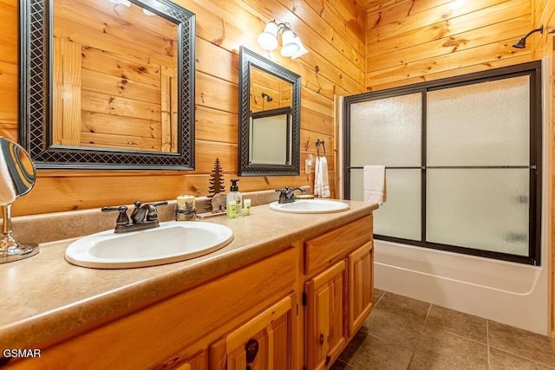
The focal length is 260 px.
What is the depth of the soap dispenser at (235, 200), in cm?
122.0
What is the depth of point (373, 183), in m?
2.25
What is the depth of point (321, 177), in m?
2.10
